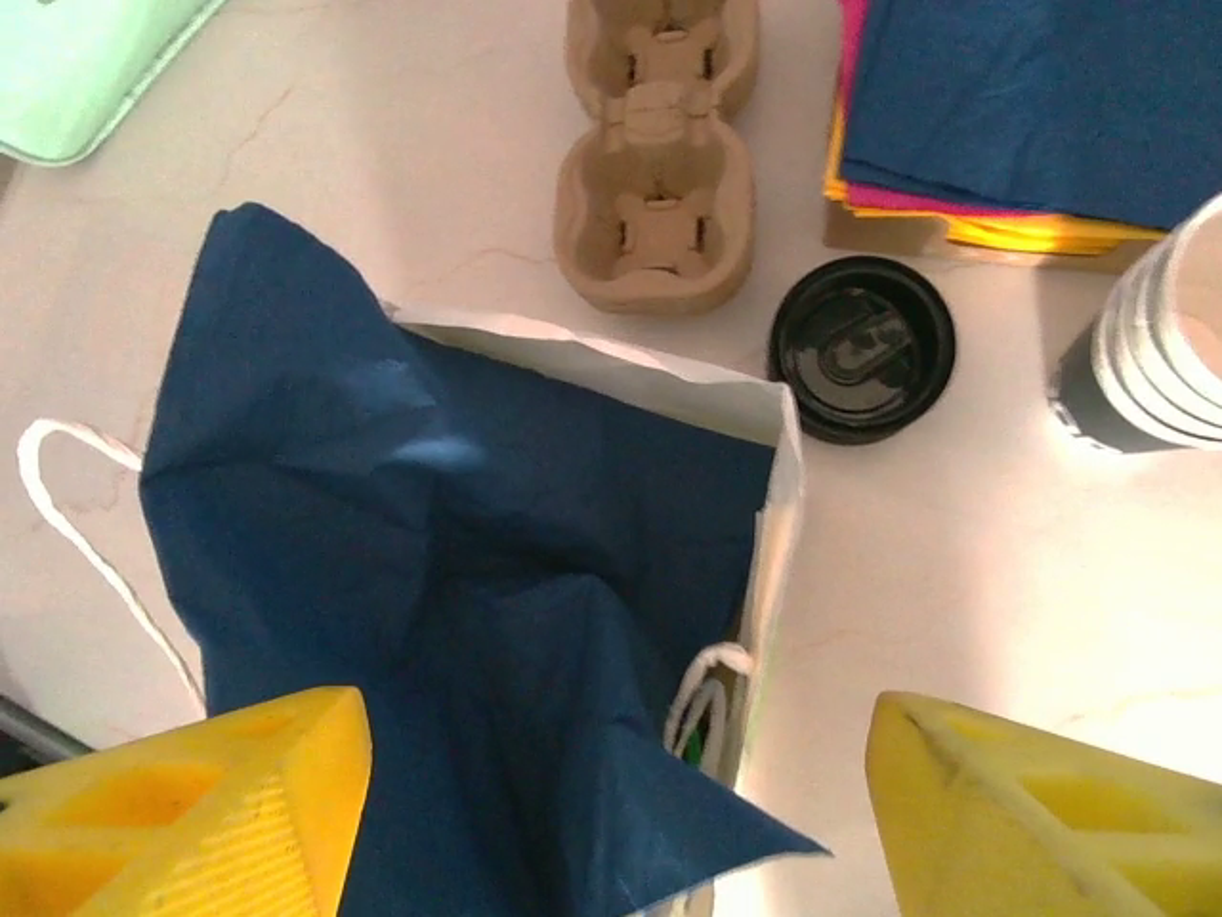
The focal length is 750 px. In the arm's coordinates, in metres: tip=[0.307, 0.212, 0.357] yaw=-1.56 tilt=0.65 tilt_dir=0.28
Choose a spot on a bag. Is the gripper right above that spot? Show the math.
Bag: pixel (594, 362)
Spot straight below the gripper: (688, 656)
Error right in the image ~ -0.025 m
Error up in the image ~ 0.077 m
Image right, in the arm's axes = (cos(yaw), sin(yaw)) = (cos(-1.56), sin(-1.56)) = (0.011, -1.000)
Image up, in the arm's axes = (-sin(yaw), cos(yaw)) = (1.000, 0.011)
Move = error right * image right + error up * image up = -0.025 * (0.011, -1.000) + 0.077 * (1.000, 0.011) = (0.077, 0.026) m
Goal = tip + move = (0.307, 0.212) + (0.077, 0.026) = (0.384, 0.238) m
Length of the move = sqrt(0.077**2 + 0.026**2) = 0.081 m
Lined up (within 0.02 m)? 0.081 >= 0.02, so no
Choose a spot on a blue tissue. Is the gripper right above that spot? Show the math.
Blue tissue: pixel (422, 554)
Spot straight below the gripper: (688, 656)
Error right in the image ~ -0.071 m
Error up in the image ~ 0.025 m
Image right, in the arm's axes = (cos(yaw), sin(yaw)) = (cos(-1.56), sin(-1.56)) = (0.011, -1.000)
Image up, in the arm's axes = (-sin(yaw), cos(yaw)) = (1.000, 0.011)
Move = error right * image right + error up * image up = -0.071 * (0.011, -1.000) + 0.025 * (1.000, 0.011) = (0.024, 0.071) m
Goal = tip + move = (0.307, 0.212) + (0.024, 0.071) = (0.331, 0.283) m
Length of the move = sqrt(0.024**2 + 0.071**2) = 0.075 m
Lined up (within 0.02 m)? 0.075 >= 0.02, so no
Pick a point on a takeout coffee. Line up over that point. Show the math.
Takeout coffee: pixel (1156, 335)
Spot straight below the gripper: (688, 656)
Error right in the image ~ 0.158 m
Error up in the image ~ 0.105 m
Image right, in the arm's axes = (cos(yaw), sin(yaw)) = (cos(-1.56), sin(-1.56)) = (0.011, -1.000)
Image up, in the arm's axes = (-sin(yaw), cos(yaw)) = (1.000, 0.011)
Move = error right * image right + error up * image up = 0.158 * (0.011, -1.000) + 0.105 * (1.000, 0.011) = (0.107, -0.157) m
Goal = tip + move = (0.307, 0.212) + (0.107, -0.157) = (0.414, 0.055) m
Length of the move = sqrt(0.107**2 + (-0.157)**2) = 0.190 m
Already lined up (within 0.02 m)? 0.190 >= 0.02, so no
